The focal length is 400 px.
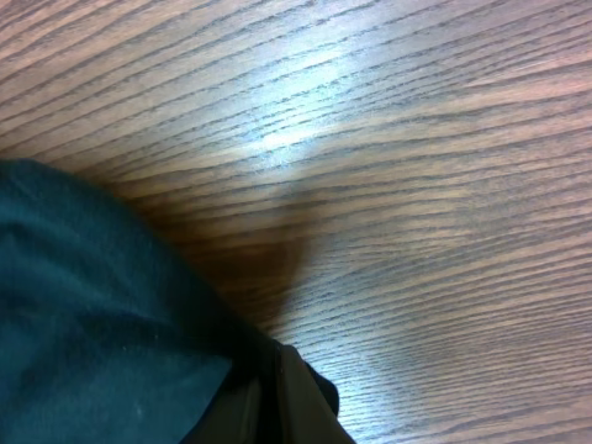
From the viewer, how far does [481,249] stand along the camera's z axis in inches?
7.78

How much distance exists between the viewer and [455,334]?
0.677 ft

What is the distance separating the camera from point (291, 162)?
0.196 m

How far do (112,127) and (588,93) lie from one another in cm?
22.2

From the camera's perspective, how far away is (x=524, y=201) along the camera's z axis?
0.192m

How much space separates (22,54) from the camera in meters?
0.195

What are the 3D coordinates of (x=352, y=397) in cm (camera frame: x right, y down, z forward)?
(3.0, 9.4, 21.7)

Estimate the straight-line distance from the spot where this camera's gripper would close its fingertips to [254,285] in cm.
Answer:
11.6

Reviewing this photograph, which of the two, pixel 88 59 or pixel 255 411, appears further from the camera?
pixel 88 59

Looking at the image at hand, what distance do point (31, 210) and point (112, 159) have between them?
0.048 metres

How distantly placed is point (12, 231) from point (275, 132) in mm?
146

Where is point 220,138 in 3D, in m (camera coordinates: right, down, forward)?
(-0.038, -0.041, 0.196)

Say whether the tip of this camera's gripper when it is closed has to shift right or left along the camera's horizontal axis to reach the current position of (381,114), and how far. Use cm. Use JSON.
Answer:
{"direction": "right", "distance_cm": 4.7}

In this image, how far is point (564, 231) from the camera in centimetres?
19.3

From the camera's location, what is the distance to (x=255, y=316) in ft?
0.697

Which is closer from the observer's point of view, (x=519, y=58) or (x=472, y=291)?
(x=519, y=58)

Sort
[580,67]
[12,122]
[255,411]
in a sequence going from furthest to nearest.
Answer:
1. [12,122]
2. [580,67]
3. [255,411]

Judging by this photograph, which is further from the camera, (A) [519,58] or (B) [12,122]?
(B) [12,122]

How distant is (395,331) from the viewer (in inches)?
8.20

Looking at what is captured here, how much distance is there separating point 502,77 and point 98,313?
22.7 cm

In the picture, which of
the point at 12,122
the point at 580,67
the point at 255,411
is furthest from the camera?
the point at 12,122

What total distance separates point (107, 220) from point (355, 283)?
128 mm

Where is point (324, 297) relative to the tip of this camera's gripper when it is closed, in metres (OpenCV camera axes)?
(0.022, 0.005, 0.113)

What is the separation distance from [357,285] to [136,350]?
12.0cm

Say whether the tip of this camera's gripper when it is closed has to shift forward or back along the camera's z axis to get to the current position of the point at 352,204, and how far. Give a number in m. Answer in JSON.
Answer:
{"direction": "forward", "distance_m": 0.103}

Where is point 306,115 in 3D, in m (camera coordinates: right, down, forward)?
(0.005, -0.051, 0.191)

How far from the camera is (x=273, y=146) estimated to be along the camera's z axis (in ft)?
0.641
